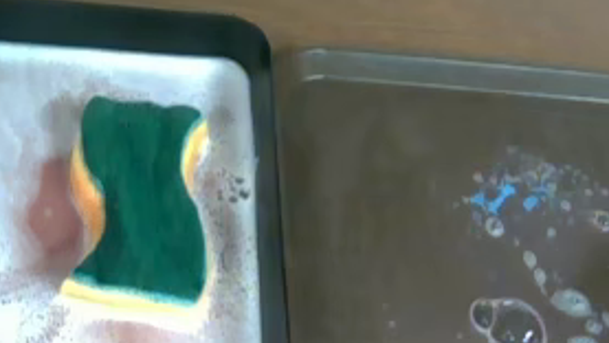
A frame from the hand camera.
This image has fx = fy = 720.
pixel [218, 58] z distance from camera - 447 mm
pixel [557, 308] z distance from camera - 415 mm
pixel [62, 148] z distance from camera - 388 mm
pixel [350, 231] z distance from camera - 410 mm
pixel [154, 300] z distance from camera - 330 mm
